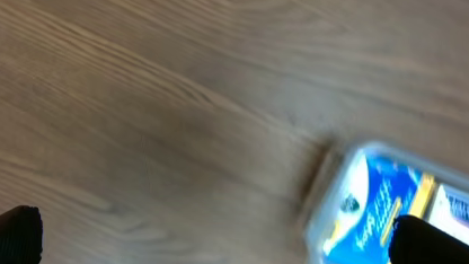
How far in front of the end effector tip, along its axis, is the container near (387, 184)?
21.4 cm.
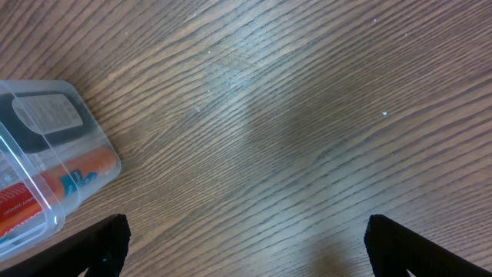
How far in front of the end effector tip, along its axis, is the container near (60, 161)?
9.7 cm.
